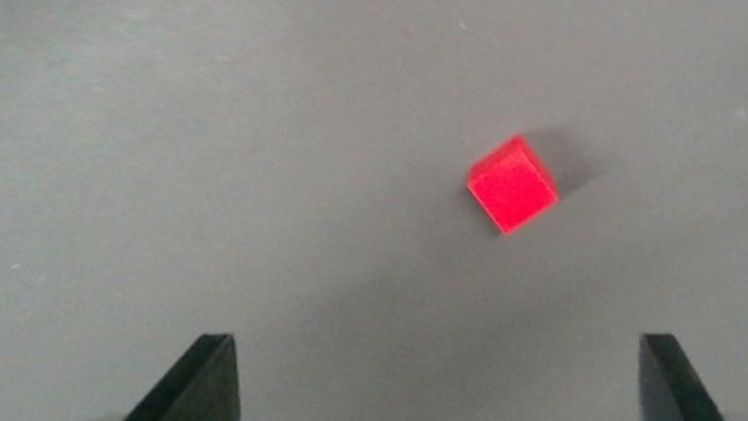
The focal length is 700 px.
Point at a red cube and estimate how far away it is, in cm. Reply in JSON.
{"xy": [510, 183], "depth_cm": 38.1}
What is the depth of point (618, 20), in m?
0.389
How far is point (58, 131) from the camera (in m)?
0.413
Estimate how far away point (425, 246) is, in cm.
41.8
